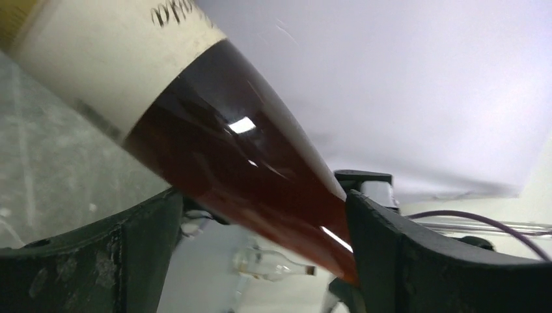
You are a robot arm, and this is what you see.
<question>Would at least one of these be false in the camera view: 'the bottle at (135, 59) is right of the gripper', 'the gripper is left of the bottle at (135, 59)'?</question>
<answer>yes</answer>
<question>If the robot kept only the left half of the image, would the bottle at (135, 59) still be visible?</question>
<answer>yes</answer>
